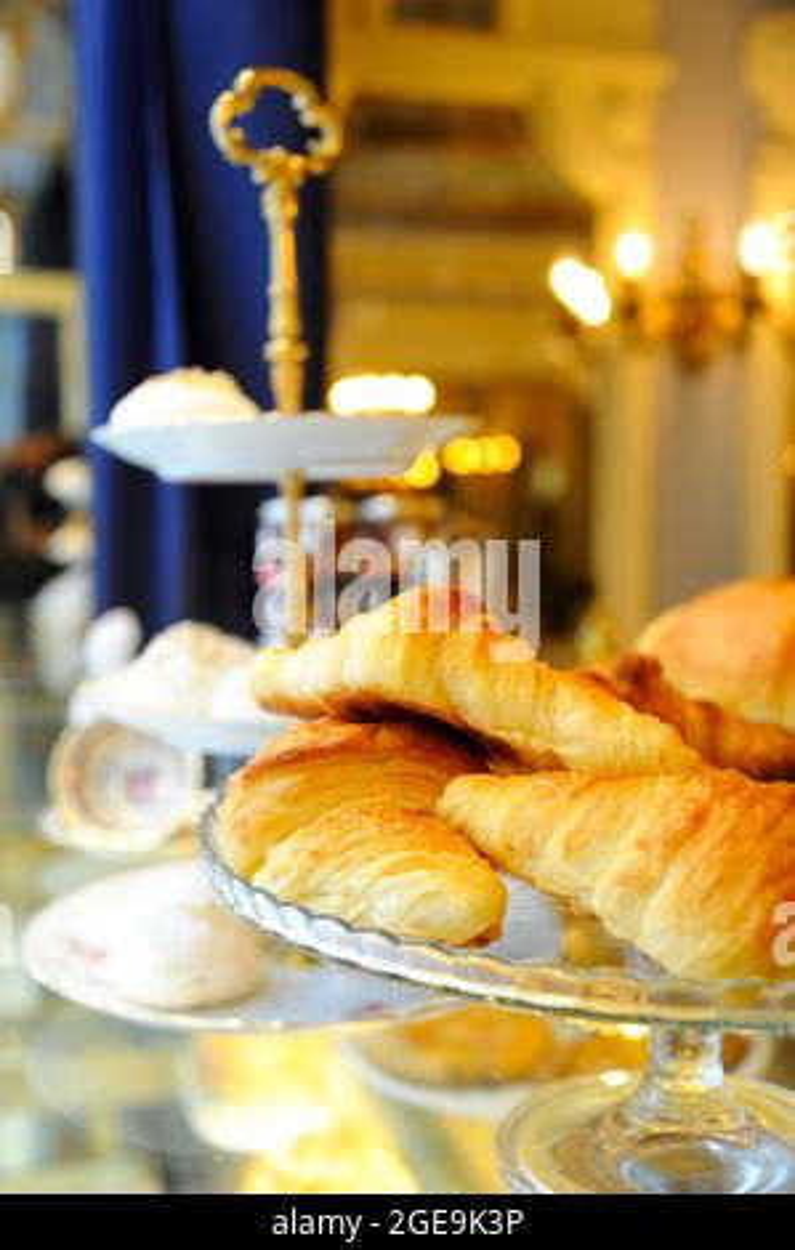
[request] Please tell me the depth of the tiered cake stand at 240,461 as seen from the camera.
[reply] roughly 75.7 cm
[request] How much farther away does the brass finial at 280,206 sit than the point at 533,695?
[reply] roughly 19.4 cm
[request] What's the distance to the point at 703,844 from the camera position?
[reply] roughly 56.3 cm
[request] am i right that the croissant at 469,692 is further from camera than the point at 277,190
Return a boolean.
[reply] false
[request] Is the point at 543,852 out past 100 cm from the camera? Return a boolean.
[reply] false
